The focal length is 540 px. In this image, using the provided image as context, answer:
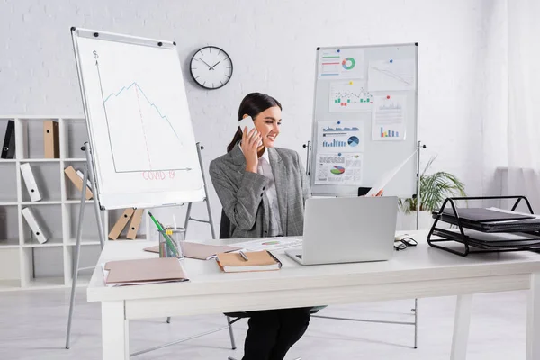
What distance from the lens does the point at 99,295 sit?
1.20 meters

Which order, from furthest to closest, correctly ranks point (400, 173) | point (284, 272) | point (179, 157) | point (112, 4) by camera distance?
1. point (112, 4)
2. point (400, 173)
3. point (179, 157)
4. point (284, 272)

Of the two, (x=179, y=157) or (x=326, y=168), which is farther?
(x=326, y=168)

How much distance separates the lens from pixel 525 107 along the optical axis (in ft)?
12.8

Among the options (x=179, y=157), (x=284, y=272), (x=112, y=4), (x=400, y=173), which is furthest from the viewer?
(x=112, y=4)

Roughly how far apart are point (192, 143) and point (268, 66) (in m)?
2.01

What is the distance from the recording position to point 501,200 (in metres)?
4.44

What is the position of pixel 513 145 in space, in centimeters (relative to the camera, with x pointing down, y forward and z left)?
(-26, 411, -184)

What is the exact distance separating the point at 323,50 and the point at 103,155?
1.46 meters

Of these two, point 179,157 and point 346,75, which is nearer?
point 179,157

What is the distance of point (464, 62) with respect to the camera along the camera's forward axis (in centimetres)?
443

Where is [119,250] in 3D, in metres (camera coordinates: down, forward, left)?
(0.22, 1.66, 0.46)

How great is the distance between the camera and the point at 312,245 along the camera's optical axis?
138cm

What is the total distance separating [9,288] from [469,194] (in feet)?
11.7

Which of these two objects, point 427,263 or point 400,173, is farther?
point 400,173

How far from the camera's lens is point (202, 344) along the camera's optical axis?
2590mm

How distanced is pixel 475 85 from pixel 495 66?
21cm

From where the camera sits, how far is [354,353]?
8.09 feet

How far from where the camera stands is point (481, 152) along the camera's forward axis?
447 centimetres

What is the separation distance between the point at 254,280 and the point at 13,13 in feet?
11.3

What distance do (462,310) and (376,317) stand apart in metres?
1.24

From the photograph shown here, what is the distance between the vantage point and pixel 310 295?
1.32m

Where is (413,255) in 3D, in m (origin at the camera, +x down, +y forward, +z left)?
(0.21, 1.55, -0.41)
